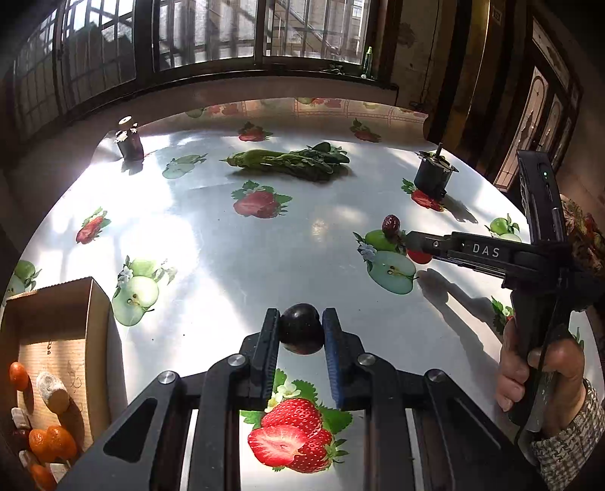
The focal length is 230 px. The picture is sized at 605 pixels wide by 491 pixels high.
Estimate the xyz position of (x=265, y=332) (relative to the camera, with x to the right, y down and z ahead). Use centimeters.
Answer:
(-1.6, 3.4, 9.6)

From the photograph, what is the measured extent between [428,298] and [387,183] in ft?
0.701

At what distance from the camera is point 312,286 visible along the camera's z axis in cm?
20.9

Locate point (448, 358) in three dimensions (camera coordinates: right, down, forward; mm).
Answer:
(132, 94, 164)

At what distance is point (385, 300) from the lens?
0.203 m

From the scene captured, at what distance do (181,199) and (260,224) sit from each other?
5.09 inches

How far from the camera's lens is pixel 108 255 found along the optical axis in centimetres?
21.0

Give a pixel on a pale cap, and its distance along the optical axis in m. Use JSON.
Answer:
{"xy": [126, 120], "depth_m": 0.328}

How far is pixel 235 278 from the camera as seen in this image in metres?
0.207

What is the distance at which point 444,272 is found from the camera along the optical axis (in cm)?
23.1

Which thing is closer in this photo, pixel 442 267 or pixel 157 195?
pixel 442 267

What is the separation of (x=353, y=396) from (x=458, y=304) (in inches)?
8.02

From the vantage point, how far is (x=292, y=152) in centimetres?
38.4

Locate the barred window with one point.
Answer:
(212, 34)

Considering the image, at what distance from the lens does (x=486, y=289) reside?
21.7 cm

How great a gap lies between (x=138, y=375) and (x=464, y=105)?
1.491 metres

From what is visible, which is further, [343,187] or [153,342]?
[343,187]

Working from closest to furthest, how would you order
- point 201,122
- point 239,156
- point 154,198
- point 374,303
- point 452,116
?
point 374,303 → point 154,198 → point 239,156 → point 201,122 → point 452,116

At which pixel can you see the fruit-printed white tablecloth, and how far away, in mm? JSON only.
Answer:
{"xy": [212, 241], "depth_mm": 236}

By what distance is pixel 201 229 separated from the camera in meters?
0.248
